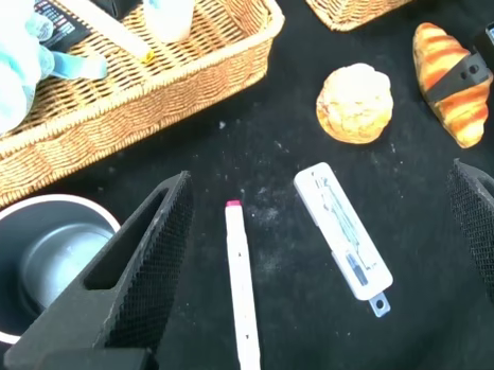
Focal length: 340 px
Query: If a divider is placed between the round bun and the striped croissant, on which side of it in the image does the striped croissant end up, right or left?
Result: right
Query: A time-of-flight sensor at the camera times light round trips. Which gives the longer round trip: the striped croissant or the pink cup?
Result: the striped croissant
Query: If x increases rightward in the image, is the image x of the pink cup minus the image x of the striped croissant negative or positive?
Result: negative
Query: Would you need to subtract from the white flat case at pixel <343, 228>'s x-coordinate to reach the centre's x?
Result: yes
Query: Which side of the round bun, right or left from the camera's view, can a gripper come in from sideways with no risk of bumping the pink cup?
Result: right
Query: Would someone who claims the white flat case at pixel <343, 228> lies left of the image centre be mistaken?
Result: yes
